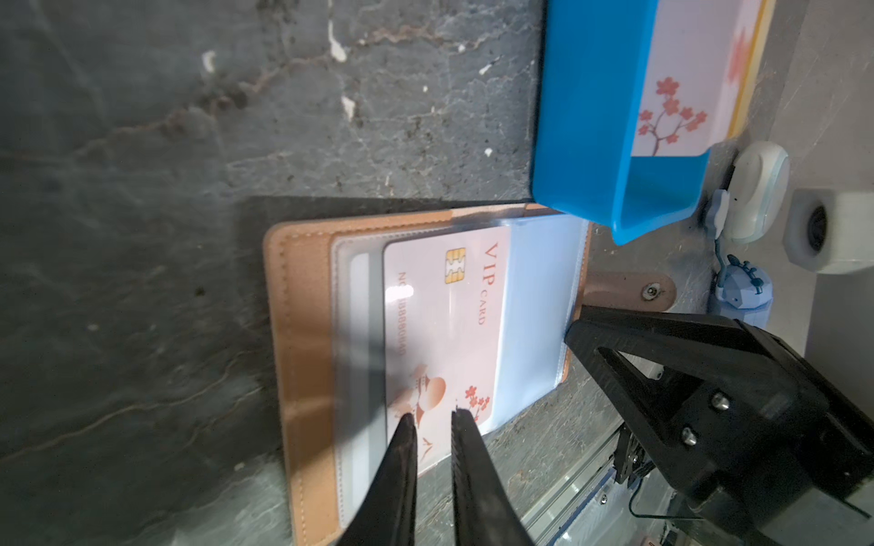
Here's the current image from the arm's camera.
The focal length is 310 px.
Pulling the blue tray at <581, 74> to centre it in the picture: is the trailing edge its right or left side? right
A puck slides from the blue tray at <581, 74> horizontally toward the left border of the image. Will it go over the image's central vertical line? yes
